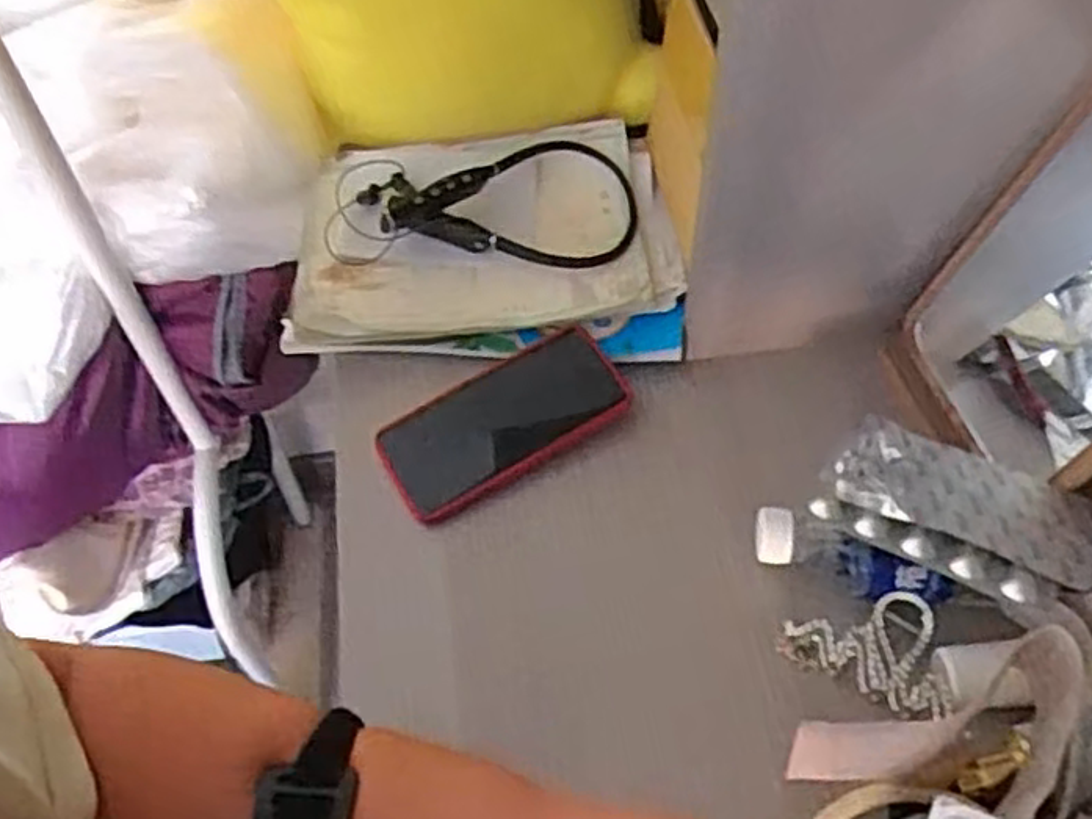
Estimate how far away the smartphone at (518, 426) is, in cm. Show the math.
Edges: (396, 489), (614, 365)
Real span across the view ≈ 16.6 cm
Apparent span = √((614 - 396)² + (489 - 365)²) = 251 px
Focal length ≈ 990 px
Distance from the camera = focal length × real span / apparent span = 990 × 16.6 / 251 = 65.5 cm
